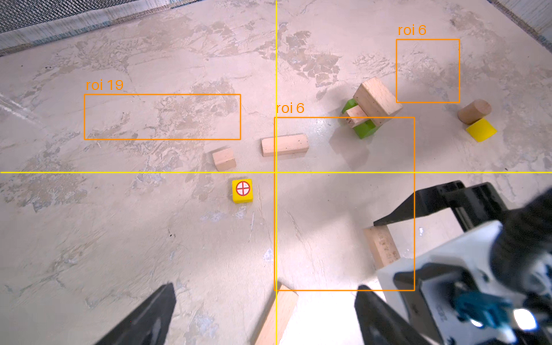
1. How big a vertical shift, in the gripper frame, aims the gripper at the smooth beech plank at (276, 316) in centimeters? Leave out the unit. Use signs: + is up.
-17.0
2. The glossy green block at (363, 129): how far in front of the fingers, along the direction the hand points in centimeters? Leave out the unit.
25.1
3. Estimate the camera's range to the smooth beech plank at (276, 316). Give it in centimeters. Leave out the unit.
23.4
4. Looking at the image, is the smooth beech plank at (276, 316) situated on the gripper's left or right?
right
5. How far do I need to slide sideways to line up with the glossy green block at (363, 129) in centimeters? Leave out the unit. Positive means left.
-16.7
